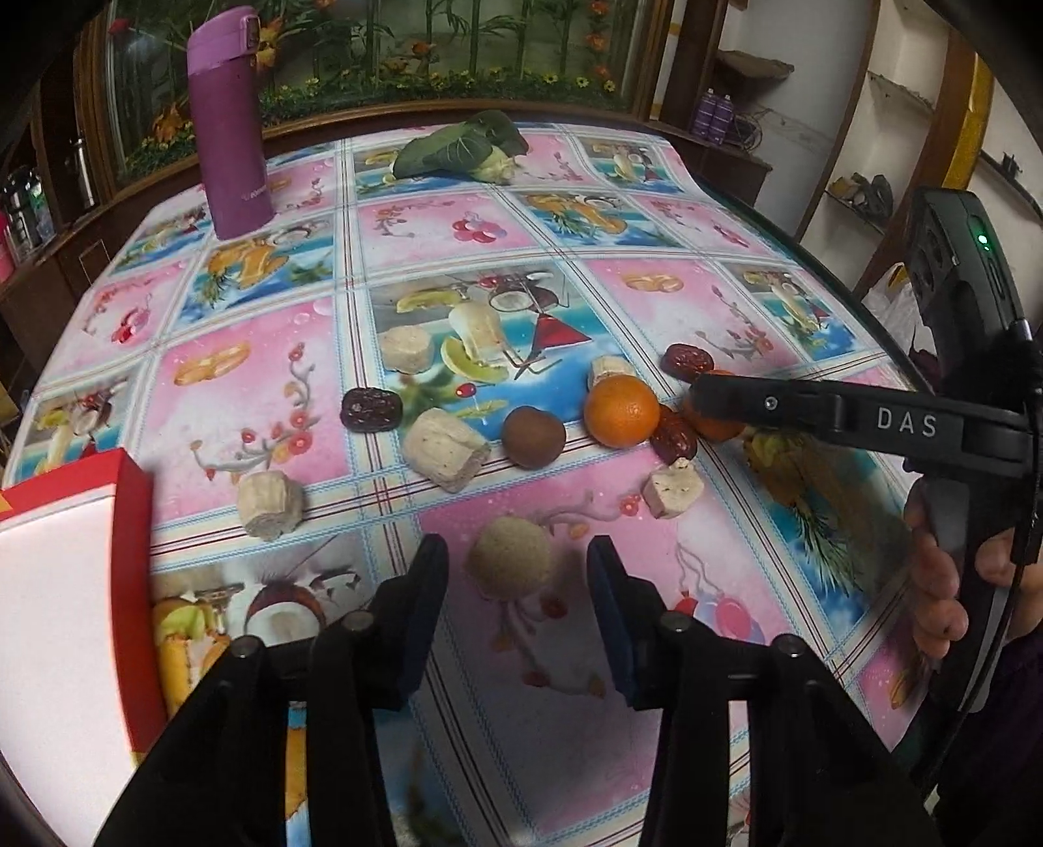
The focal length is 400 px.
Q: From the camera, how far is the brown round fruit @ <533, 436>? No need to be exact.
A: 147 mm.
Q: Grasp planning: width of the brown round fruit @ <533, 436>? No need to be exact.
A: 25 mm.
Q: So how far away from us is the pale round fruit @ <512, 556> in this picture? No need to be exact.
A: 123 mm.
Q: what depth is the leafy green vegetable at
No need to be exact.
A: 321 mm.
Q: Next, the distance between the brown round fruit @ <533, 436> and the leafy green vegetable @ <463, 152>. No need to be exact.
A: 338 mm.
